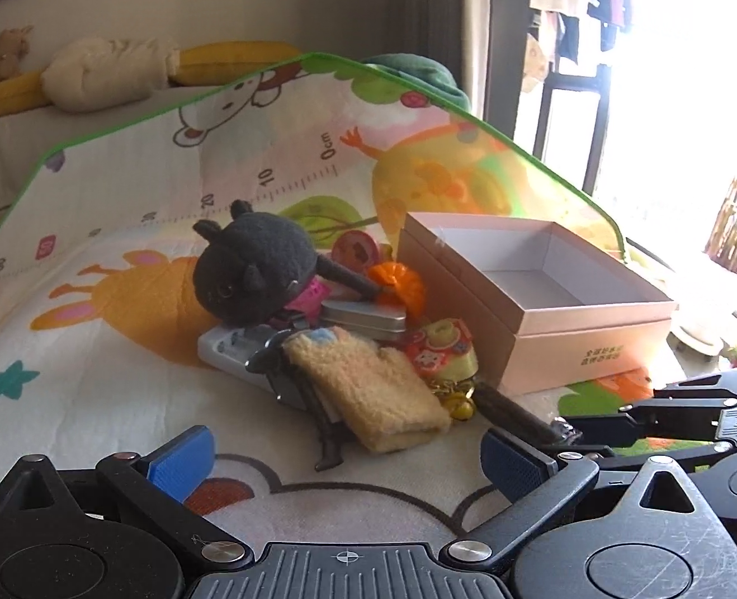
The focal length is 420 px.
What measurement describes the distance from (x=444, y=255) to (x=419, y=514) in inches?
7.98

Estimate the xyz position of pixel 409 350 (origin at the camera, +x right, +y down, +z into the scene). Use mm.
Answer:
(27, 34, 272)

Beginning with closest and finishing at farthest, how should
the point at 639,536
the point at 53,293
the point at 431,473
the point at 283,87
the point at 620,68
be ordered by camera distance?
1. the point at 639,536
2. the point at 431,473
3. the point at 53,293
4. the point at 283,87
5. the point at 620,68

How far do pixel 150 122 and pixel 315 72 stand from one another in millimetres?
322

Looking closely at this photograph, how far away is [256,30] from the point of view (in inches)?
43.18

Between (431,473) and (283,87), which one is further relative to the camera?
(283,87)

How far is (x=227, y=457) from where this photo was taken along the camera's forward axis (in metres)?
0.20

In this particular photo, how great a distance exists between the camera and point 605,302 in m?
0.38

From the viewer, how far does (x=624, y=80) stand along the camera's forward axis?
2.11m

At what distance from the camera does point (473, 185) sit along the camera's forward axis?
546 mm

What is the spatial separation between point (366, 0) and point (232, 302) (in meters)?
1.33

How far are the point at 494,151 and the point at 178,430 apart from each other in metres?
0.53

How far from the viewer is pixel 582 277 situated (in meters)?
0.41

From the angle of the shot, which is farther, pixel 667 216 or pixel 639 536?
pixel 667 216

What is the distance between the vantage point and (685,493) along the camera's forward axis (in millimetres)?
65

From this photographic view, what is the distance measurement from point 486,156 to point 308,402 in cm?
46.6

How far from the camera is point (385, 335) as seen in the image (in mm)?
276

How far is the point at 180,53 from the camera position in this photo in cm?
90.4

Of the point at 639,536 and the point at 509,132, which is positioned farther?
the point at 509,132

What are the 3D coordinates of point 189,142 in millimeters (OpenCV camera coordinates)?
(-307, -280, 648)

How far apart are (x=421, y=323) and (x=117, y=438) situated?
23.7cm

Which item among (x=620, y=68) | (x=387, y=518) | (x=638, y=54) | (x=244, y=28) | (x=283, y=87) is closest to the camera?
(x=387, y=518)

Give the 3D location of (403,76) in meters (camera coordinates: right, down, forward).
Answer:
(0.064, -0.382, 0.642)
